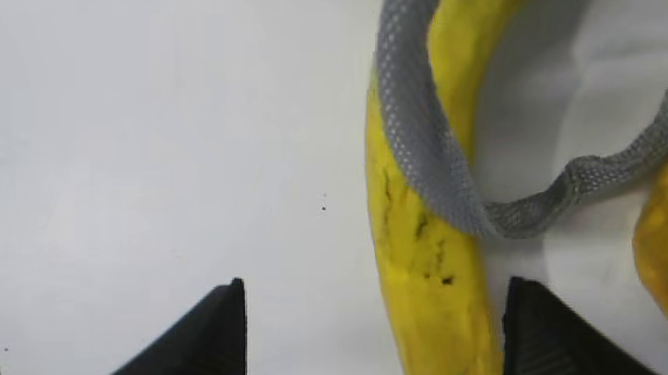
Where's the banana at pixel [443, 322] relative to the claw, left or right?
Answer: My answer: right.
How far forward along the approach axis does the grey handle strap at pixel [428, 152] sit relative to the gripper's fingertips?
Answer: That'd be 2.7 centimeters.
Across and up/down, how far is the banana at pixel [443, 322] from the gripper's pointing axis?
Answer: The gripper should go 2.1 centimeters right and 2.7 centimeters down.
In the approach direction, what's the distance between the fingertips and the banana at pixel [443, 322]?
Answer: The banana at pixel [443, 322] is 3.4 centimeters ahead.
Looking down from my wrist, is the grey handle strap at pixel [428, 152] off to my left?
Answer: No
